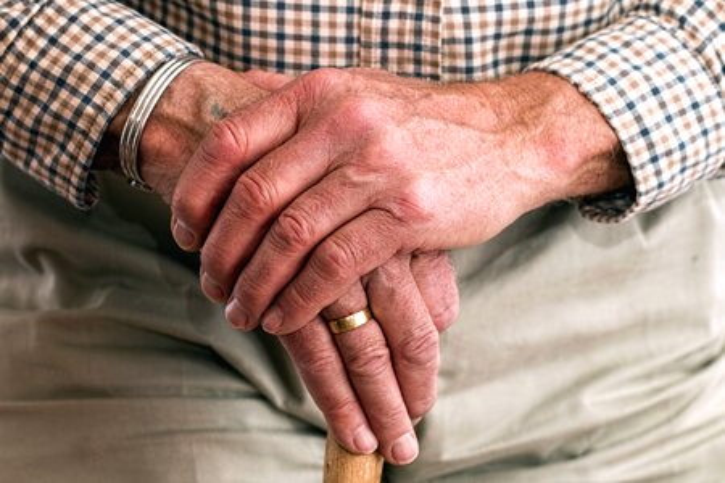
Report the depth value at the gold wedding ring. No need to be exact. Roughly 99 cm
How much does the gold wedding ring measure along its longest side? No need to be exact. Roughly 2 cm
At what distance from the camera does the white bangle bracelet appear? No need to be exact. Roughly 103 cm
